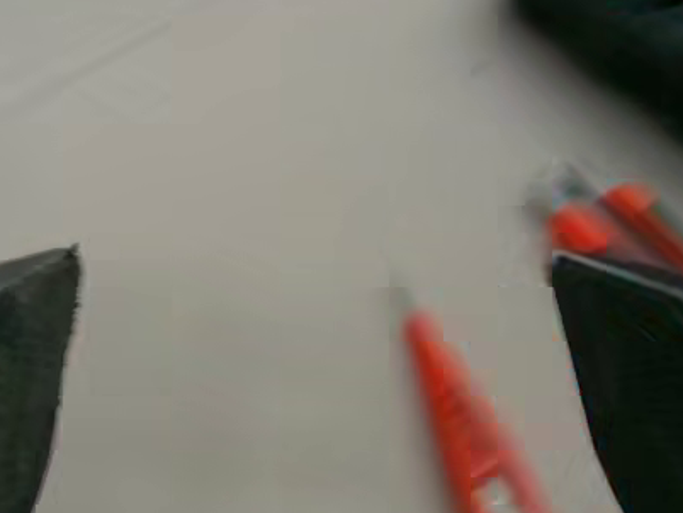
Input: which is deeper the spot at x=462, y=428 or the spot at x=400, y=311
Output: the spot at x=400, y=311
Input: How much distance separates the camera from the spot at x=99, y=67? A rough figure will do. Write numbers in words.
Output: fourteen inches
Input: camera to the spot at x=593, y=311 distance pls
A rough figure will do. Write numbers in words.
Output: three inches
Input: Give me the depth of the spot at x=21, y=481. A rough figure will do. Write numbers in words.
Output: three inches
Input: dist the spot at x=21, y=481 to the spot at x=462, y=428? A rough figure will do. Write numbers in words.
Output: five inches
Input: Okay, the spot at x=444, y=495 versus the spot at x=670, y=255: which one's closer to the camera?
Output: the spot at x=444, y=495
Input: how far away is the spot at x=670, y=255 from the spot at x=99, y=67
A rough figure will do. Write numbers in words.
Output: eleven inches
